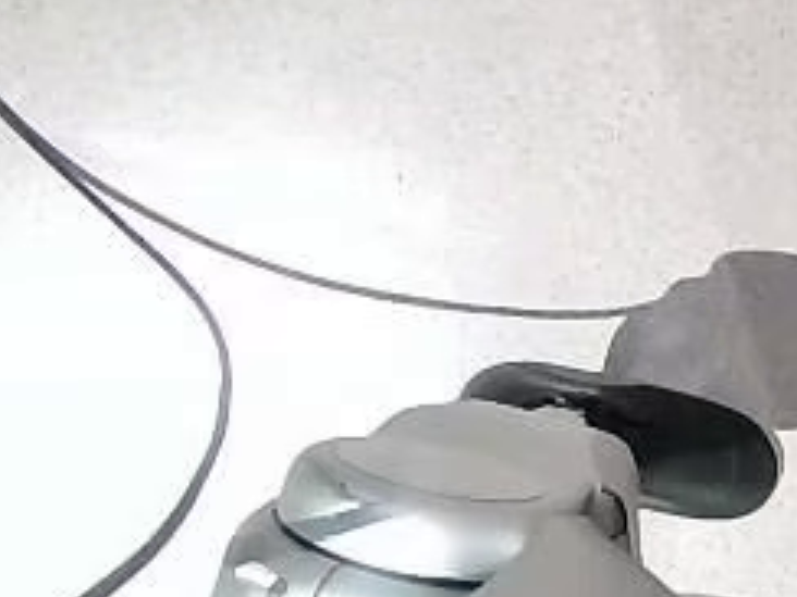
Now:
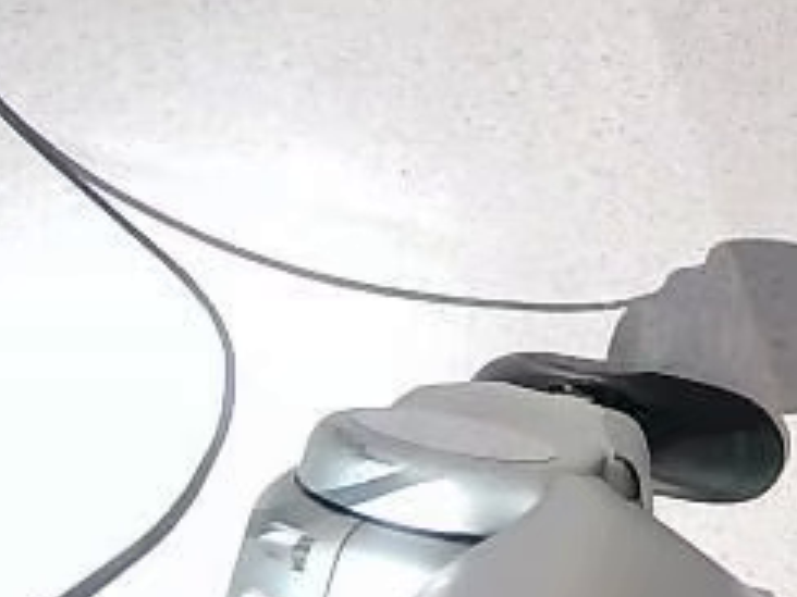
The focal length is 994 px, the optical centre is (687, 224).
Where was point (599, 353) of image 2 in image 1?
[594, 364]
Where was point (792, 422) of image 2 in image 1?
[786, 438]
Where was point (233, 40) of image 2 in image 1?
[231, 40]
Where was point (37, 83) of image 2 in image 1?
[34, 79]
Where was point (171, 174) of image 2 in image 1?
[166, 174]
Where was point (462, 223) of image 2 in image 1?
[458, 229]
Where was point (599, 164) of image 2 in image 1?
[598, 172]
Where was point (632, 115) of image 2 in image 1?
[632, 123]
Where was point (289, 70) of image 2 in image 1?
[286, 70]
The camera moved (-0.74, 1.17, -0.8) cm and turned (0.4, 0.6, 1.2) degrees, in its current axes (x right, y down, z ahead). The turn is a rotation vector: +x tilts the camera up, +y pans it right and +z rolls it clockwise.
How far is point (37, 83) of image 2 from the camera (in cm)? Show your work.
Match in image 1: (34, 79)
Lens distortion: too large to triangulate
Estimated depth ≈ 64.4 cm
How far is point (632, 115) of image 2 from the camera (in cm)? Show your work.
Match in image 1: (632, 123)
Lens distortion: small
Corrected for the turn = (632, 123) rotated by (-0.4, -0.6, -1.2) degrees = (620, 131)
Shift in y = 131 - 115 = 16 px
Pixels from centre = 131 - 224 = -93 px
Depth = (focal length × move down - pixels from centre × move ahead) / shift = (994 × 1.17 - (-93) × (-0.8)) / 16 = (1162.98 - 74.4) / 16 = 1088.58 / 16 = 68.0 cm
